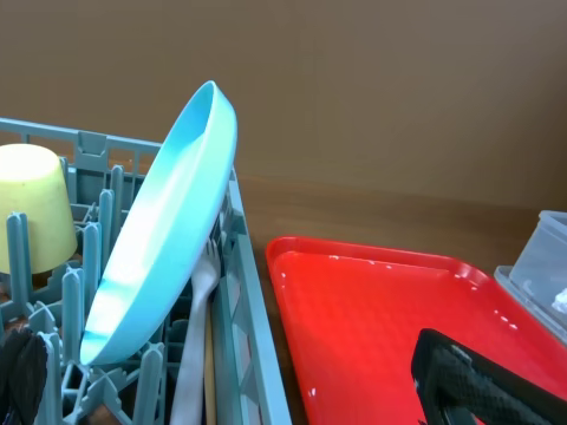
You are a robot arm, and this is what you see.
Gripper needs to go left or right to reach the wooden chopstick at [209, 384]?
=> left
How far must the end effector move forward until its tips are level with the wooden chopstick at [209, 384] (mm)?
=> 112
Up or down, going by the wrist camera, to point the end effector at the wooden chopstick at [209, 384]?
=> down
